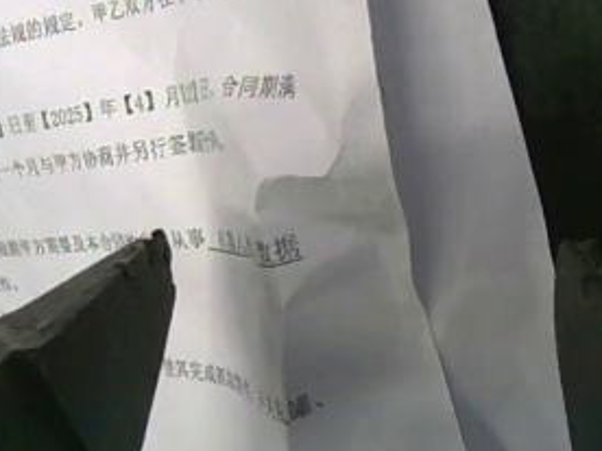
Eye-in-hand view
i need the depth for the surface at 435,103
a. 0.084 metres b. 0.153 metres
b
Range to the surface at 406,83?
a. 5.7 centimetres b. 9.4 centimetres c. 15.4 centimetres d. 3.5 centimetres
c
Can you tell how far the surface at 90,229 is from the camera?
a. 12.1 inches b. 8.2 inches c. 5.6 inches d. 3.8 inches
b
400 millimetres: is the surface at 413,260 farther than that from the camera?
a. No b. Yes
a
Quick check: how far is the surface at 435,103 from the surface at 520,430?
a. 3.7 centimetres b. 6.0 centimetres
b
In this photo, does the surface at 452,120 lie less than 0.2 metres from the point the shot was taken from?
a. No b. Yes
b
